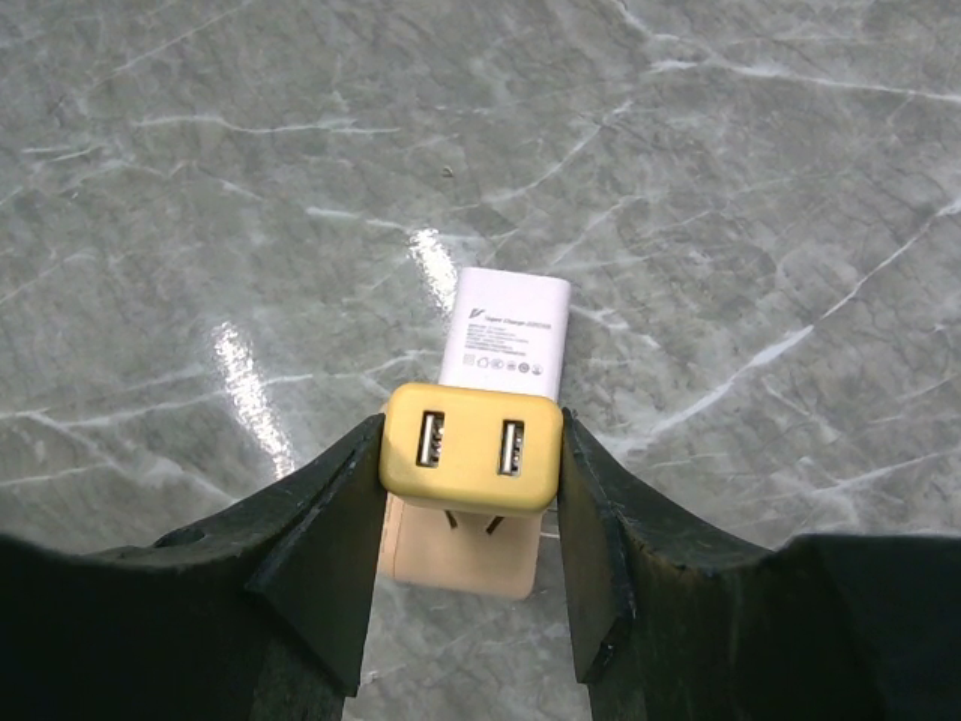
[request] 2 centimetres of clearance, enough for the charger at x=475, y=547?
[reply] No.
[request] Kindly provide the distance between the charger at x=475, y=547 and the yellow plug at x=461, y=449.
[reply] About 6.1 centimetres.
